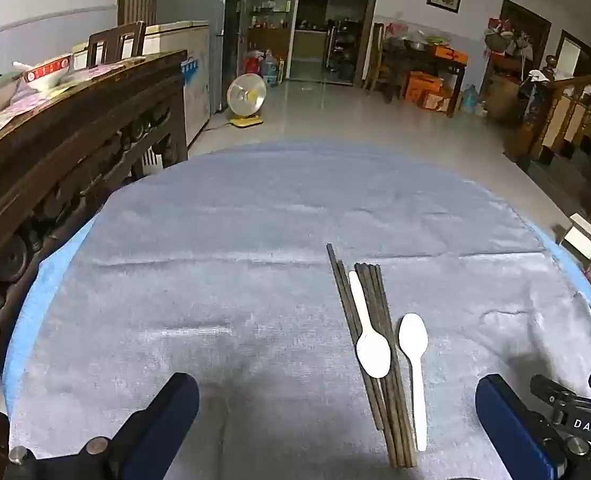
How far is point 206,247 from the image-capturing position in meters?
0.349

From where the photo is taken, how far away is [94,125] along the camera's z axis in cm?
45.7

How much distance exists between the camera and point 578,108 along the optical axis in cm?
203.9

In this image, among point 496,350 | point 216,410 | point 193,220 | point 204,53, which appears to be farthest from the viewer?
point 204,53

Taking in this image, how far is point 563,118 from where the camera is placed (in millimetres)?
2145

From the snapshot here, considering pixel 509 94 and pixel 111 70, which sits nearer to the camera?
pixel 111 70

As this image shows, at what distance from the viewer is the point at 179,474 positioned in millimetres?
167

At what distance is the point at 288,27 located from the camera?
3.691 meters

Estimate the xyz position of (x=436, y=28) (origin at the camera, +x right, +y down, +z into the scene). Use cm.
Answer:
(173.5, -291.9, 338.7)

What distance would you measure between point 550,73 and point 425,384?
3282 mm

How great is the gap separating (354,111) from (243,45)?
145.4cm

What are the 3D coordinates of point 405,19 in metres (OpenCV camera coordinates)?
(1.300, -2.968, 3.390)

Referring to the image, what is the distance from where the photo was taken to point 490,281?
33.0cm

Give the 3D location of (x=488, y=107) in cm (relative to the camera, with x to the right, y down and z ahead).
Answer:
(261.0, -198.0, 372.6)

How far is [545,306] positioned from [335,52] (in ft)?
16.172

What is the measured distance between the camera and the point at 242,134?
2345mm

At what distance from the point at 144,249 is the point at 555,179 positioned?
118.57 inches

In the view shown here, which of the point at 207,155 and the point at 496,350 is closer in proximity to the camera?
the point at 496,350

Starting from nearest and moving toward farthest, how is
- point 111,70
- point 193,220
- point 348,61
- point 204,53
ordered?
point 193,220 < point 111,70 < point 204,53 < point 348,61

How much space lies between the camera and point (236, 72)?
291.4 cm

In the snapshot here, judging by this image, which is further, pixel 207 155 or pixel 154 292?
pixel 207 155

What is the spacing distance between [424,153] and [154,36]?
6.629ft

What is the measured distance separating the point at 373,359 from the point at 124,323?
225mm
